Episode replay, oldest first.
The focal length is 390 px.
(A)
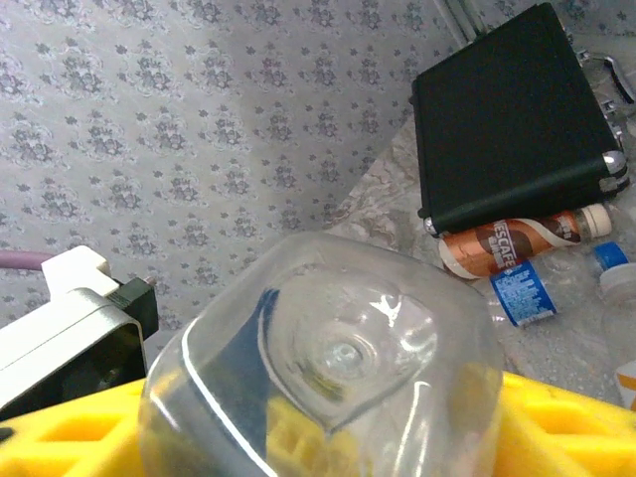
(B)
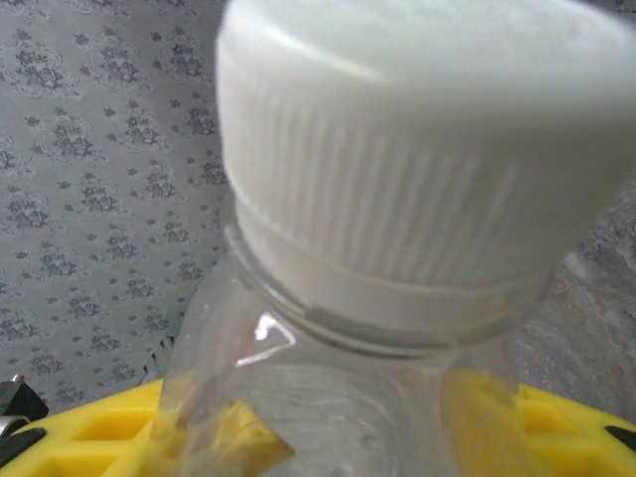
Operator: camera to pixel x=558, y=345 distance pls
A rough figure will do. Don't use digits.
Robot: Thirty-five centimetres
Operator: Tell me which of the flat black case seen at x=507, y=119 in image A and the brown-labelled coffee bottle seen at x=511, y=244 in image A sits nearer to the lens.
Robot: The brown-labelled coffee bottle
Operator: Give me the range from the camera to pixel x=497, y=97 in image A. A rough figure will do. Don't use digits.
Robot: Forty-nine centimetres
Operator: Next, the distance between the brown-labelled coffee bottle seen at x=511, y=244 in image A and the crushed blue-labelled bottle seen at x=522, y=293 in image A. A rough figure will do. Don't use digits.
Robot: Six centimetres
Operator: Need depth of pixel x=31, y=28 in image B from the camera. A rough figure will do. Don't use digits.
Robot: Forty-three centimetres
